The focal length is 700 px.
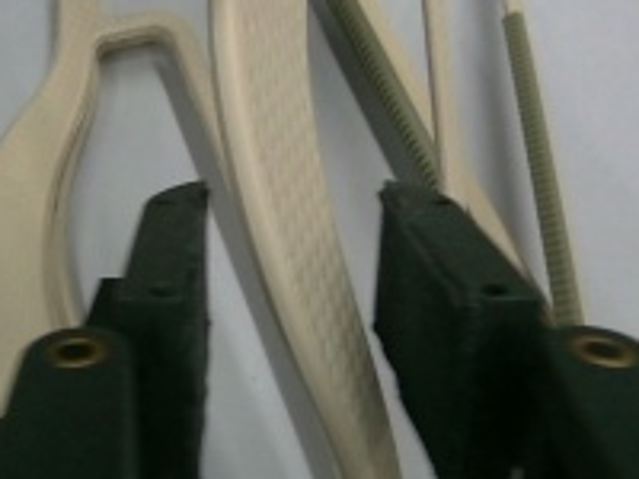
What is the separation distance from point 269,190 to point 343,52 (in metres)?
0.118

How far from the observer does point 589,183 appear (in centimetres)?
20.4

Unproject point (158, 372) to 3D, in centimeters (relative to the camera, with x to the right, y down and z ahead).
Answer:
(-1.7, 1.4, 7.3)

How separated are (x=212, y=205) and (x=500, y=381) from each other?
0.347 feet

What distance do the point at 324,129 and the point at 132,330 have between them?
126 millimetres

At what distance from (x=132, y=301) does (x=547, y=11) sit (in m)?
0.201

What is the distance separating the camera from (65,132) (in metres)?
0.166

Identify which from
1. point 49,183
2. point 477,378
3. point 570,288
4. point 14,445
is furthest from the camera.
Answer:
point 570,288

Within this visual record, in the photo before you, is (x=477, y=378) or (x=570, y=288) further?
(x=570, y=288)

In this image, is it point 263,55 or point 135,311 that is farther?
point 263,55

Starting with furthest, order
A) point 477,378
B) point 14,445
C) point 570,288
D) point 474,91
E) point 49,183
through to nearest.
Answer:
point 474,91, point 570,288, point 49,183, point 477,378, point 14,445

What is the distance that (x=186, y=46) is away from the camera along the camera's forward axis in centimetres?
18.9

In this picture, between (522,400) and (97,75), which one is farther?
(97,75)

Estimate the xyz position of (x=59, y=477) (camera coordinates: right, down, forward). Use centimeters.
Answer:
(-2.0, 1.8, 5.2)

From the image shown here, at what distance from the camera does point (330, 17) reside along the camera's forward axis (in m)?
0.207

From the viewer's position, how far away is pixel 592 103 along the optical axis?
0.217 metres

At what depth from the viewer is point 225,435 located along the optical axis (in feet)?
0.492

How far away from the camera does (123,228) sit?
6.42 inches

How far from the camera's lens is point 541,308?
7.9cm

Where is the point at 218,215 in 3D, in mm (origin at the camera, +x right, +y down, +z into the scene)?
(-25, -6, 171)

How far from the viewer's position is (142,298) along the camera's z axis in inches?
2.85

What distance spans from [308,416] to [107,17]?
0.390 ft

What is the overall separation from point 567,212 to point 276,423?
100 millimetres
